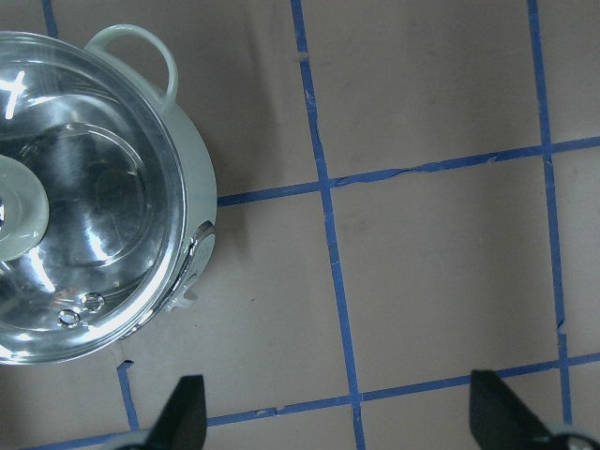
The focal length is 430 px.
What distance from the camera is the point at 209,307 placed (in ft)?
1.513

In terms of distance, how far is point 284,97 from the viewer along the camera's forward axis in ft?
1.435

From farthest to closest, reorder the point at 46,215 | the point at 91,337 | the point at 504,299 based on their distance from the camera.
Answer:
1. the point at 504,299
2. the point at 91,337
3. the point at 46,215

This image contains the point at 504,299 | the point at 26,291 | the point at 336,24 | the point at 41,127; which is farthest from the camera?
the point at 504,299

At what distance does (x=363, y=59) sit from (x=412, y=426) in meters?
0.398

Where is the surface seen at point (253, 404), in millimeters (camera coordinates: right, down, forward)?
(-57, 200, 475)

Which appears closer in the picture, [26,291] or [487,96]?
[26,291]

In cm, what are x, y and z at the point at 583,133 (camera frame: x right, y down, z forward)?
(28.9, -9.2, 44.9)

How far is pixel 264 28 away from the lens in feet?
1.408

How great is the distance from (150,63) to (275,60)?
12.4 cm

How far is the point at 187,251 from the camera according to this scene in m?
0.329

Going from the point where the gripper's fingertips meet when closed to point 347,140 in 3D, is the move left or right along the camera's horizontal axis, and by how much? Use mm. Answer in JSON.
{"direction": "right", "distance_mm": 32}

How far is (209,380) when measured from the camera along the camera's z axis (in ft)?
1.543

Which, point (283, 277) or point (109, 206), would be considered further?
point (283, 277)

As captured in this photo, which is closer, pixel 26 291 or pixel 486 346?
pixel 26 291

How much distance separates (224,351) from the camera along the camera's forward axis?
46.7 cm

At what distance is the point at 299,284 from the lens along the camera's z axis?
0.461 meters

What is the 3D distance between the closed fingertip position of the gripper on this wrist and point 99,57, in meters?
0.279

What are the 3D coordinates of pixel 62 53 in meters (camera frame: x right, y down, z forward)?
(-0.174, -0.120, 0.308)

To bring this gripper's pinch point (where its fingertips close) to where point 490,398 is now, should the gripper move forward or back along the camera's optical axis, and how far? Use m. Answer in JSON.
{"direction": "back", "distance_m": 0.032}

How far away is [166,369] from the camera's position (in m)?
0.468

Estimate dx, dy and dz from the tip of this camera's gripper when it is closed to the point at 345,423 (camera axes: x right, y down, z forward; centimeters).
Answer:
(3.3, 16.3, 32.0)

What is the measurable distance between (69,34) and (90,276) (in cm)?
24.1

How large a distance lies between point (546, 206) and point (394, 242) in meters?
0.165

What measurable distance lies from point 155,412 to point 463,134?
1.455ft

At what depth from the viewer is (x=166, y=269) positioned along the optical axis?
0.324 metres

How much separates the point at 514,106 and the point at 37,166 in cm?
46.8
